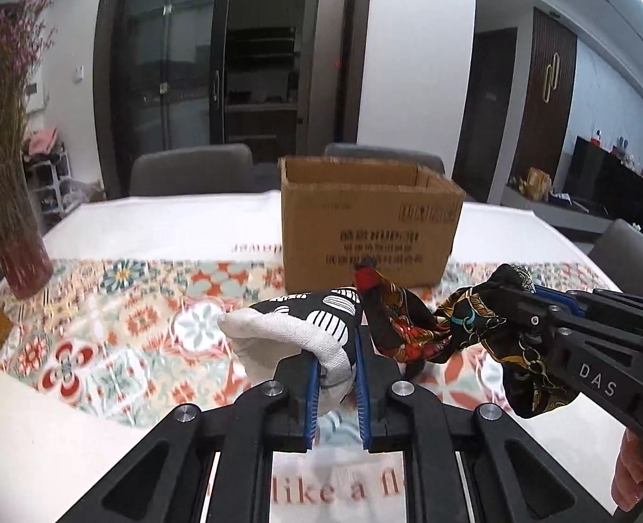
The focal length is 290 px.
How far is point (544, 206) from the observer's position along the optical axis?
6.517ft

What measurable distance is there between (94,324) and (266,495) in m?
0.404

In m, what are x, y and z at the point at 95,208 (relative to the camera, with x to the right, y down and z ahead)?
(-0.648, -0.149, 0.622)

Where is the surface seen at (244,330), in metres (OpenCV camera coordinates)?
(-0.028, 0.025, 0.101)

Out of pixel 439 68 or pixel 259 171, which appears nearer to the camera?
pixel 439 68

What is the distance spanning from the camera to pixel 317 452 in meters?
0.212

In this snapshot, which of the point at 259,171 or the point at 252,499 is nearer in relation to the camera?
the point at 252,499

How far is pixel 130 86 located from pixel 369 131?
1.448m

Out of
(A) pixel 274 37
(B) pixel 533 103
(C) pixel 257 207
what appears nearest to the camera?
(C) pixel 257 207

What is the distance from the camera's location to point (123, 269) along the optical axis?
1.348 ft

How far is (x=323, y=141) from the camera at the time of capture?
158.4cm

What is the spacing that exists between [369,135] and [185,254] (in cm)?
121.9

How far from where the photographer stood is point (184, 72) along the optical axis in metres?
1.191

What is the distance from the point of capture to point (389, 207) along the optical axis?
326 millimetres

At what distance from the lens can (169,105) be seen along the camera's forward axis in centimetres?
129.4

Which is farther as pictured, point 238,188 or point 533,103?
point 533,103

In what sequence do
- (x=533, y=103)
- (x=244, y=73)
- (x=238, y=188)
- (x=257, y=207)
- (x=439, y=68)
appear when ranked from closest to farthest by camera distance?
(x=257, y=207), (x=238, y=188), (x=439, y=68), (x=533, y=103), (x=244, y=73)

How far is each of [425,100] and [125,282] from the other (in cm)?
150.7

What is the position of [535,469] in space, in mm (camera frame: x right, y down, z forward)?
(50, 50, 40)

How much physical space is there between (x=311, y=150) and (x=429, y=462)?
1.736 meters

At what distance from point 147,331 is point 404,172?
0.454 meters

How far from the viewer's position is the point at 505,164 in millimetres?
2311

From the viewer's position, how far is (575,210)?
2009mm
